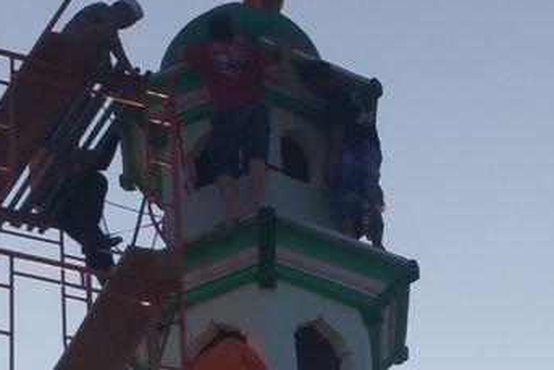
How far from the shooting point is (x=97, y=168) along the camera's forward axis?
15841 millimetres

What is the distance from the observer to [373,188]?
1775 centimetres

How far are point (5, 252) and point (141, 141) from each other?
3.68 m

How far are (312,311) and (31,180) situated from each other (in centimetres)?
273

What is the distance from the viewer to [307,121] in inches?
733

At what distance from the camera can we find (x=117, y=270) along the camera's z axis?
1400 centimetres

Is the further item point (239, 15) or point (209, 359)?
point (239, 15)

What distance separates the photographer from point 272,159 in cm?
1797

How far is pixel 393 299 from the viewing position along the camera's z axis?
17519 millimetres

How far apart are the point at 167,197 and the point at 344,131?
1802 millimetres

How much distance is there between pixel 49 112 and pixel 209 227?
2.39 metres

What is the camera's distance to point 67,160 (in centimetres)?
1580

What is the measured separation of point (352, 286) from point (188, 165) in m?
2.11

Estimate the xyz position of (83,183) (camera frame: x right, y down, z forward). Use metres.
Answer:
(-1.57, -0.01, 15.83)

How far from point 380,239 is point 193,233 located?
66.6 inches

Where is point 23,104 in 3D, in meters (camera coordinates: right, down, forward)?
(-2.02, -0.64, 15.48)

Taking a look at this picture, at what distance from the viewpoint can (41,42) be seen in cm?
1522

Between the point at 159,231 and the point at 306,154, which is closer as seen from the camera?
the point at 159,231

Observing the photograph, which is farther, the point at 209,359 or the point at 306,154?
the point at 306,154

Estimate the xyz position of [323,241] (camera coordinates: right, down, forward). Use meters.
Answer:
(0.40, 0.49, 16.85)

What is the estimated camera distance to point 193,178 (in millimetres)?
18085
